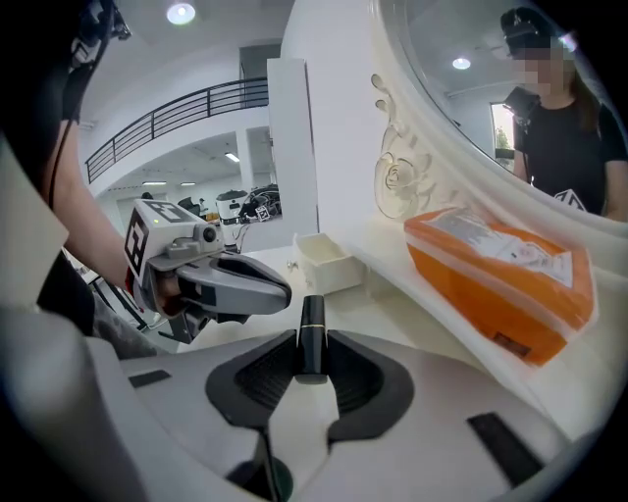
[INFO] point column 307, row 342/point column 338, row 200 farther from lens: Point column 338, row 200.
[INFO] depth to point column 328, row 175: 69.8 cm.
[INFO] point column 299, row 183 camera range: 92.1 cm.
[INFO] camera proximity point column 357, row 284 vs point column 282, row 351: Point column 282, row 351.
